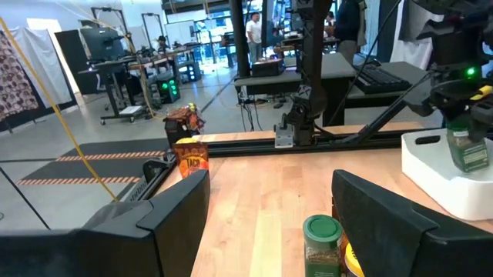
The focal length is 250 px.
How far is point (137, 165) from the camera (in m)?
2.855
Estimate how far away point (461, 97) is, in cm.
38.8
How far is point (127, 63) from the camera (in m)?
4.390
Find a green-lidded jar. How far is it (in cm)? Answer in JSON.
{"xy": [323, 245], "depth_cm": 27.4}
